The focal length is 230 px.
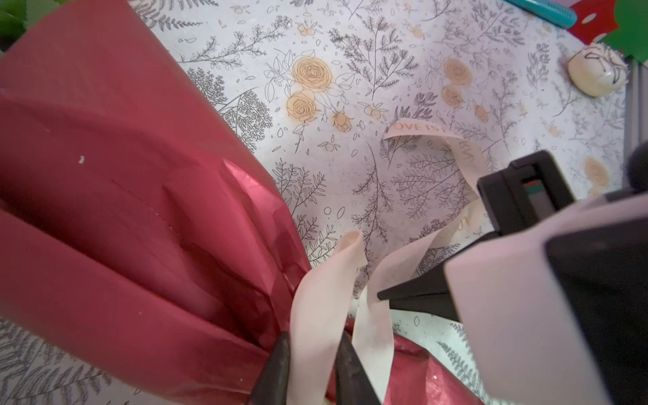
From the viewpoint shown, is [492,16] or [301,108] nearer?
[301,108]

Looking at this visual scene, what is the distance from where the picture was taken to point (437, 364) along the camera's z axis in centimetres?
14.1

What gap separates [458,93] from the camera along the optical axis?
0.259 meters

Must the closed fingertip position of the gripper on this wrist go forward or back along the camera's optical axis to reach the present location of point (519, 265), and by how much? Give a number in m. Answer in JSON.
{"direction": "back", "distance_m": 0.051}

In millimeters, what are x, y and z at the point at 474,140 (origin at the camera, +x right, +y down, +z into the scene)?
(172, -73, 244)

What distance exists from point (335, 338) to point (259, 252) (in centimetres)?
5.1

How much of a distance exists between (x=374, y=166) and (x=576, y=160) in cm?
27.0

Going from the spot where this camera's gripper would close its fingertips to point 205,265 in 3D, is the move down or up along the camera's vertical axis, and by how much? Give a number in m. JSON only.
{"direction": "up", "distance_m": 0.025}

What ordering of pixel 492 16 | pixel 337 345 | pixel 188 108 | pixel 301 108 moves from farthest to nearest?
pixel 492 16
pixel 301 108
pixel 188 108
pixel 337 345

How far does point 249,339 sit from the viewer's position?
11.8cm

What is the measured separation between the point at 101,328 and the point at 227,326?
5.1cm

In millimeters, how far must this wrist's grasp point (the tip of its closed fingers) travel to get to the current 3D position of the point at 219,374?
42

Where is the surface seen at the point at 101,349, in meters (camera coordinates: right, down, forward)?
(-0.086, 0.051, 0.090)

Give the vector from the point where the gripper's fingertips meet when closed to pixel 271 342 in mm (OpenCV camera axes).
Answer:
(-20, 9, 17)

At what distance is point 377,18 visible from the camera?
10.49 inches

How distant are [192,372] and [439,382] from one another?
0.451 feet

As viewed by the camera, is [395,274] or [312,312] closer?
[312,312]

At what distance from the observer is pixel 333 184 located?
7.52 inches

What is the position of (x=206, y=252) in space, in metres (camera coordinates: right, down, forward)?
(-0.055, 0.019, 0.113)

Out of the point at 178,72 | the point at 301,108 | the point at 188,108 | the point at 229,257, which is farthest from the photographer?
the point at 301,108

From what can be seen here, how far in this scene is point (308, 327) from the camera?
0.085 metres

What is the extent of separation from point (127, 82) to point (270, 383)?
15.3cm

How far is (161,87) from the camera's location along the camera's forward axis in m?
0.131

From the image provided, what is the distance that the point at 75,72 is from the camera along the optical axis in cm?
11.5

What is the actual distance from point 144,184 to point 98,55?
78 mm

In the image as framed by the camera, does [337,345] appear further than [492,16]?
No

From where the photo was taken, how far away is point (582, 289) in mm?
37
